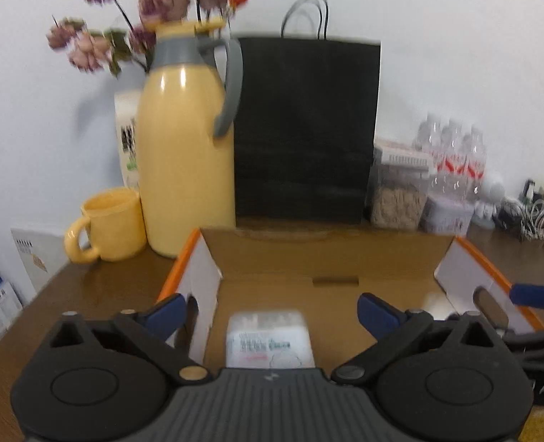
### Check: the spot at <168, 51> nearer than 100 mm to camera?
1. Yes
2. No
2.

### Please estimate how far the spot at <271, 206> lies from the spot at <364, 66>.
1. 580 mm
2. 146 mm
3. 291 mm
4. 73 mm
3.

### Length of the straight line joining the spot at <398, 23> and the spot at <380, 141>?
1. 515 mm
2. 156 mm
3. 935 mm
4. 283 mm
4.

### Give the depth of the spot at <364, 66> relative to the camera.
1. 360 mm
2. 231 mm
1.

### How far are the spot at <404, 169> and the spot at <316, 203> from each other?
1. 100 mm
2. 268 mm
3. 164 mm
3.

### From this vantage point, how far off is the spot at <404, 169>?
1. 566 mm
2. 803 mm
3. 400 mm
3.

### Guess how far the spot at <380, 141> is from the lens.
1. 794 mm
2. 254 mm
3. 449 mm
3.

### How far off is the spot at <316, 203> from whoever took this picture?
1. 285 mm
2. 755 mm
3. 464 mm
3.

